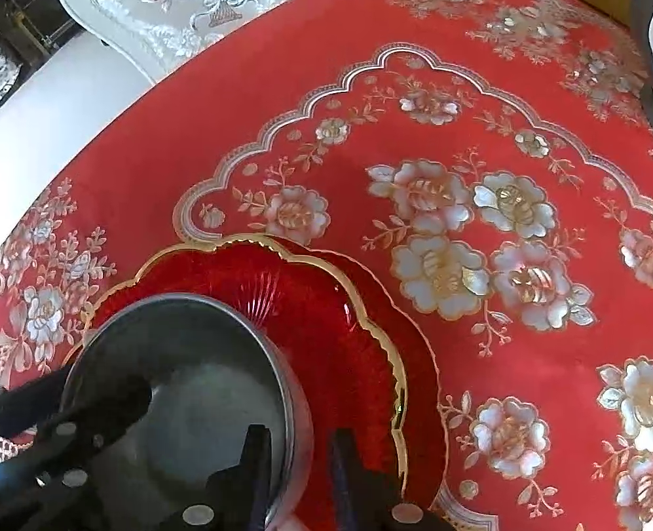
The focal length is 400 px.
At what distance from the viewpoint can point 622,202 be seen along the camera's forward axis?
0.243 metres

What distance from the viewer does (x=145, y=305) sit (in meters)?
0.140

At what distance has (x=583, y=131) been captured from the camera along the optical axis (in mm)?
274

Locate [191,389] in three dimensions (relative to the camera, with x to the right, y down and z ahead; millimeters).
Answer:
(-57, 51, 157)

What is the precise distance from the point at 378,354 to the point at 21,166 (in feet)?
7.562

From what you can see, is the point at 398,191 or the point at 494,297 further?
the point at 398,191

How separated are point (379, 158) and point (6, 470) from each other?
0.277 metres

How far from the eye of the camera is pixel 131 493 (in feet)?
0.437

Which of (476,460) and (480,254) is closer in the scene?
(476,460)

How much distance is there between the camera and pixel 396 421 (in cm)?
12.3

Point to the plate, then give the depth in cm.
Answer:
(350, 309), 14.5 cm

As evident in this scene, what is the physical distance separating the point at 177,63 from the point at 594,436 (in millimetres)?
829

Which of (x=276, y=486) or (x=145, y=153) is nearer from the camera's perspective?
(x=276, y=486)

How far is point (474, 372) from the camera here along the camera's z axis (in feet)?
0.694

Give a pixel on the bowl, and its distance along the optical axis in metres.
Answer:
(186, 381), 0.158 metres

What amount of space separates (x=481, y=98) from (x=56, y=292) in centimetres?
38.8

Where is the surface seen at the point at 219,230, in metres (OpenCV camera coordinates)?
(-0.075, -0.026, 0.279)

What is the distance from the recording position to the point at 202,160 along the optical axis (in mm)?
312

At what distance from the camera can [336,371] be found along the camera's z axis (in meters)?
0.140
